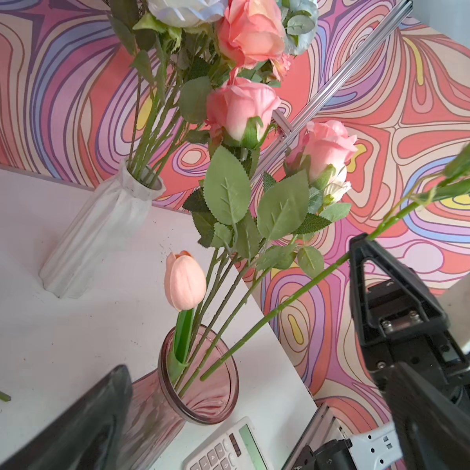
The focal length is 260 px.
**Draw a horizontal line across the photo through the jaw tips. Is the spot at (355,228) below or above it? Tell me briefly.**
The spot at (355,228) appears above the jaw tips in the photo.

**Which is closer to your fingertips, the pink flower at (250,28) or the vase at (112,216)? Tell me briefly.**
closer: the pink flower

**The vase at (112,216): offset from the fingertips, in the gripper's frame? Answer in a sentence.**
Move 20.5 cm left, 6.2 cm down and 28.3 cm forward.

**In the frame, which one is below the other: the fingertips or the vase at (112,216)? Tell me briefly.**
In the frame, the fingertips are below the vase at (112,216).

